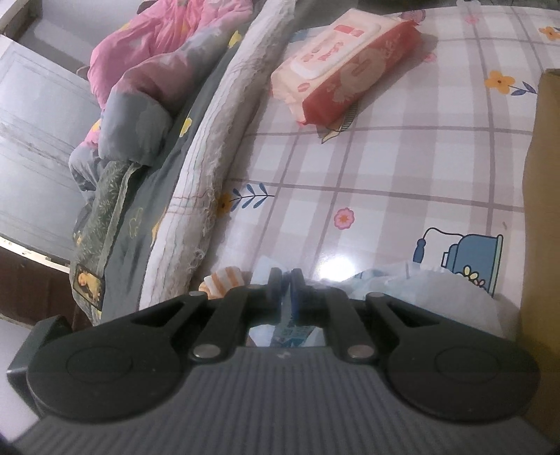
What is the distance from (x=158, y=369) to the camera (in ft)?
0.15

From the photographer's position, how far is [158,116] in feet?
1.68

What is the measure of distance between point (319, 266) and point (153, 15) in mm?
1098

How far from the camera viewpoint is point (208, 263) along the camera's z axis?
333 millimetres

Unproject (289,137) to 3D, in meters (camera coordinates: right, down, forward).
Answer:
(0.007, -0.101, 0.327)

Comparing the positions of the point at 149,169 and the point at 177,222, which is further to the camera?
the point at 149,169

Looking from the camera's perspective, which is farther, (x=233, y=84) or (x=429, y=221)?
(x=233, y=84)

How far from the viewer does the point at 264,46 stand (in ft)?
1.29

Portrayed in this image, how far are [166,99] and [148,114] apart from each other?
60mm

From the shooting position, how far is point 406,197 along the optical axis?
20.8 cm

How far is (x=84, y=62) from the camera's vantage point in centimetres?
214.5

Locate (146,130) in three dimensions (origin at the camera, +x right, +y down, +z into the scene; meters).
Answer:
(-0.305, -0.188, 0.497)

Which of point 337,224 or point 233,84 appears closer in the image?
point 337,224

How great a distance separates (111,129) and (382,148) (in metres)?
0.54

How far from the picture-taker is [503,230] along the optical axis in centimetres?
14.4

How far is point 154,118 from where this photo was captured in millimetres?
504

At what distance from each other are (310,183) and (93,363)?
0.26 meters
